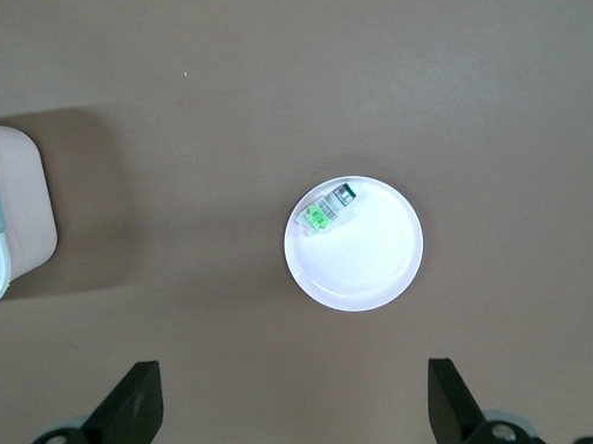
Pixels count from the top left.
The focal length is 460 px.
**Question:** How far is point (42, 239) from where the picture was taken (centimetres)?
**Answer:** about 61.9 cm

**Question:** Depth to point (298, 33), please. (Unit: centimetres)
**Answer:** about 57.8 cm

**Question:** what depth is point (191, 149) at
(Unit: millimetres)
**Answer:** about 624 mm

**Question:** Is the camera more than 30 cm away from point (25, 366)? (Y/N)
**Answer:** Y

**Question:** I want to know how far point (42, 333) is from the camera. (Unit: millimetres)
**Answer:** about 702 mm

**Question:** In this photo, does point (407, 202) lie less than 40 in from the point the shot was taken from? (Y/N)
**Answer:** Y

